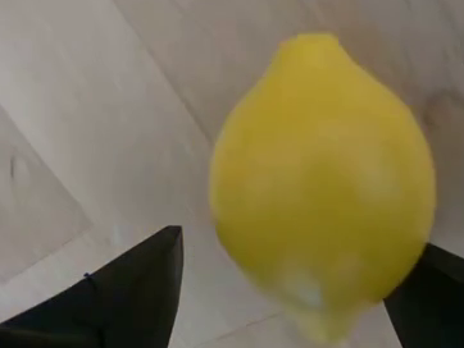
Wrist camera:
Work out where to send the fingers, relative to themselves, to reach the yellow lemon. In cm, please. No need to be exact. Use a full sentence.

The three-part move needed to put the fingertips on the yellow lemon is 0 cm right, 3 cm up and 3 cm back.

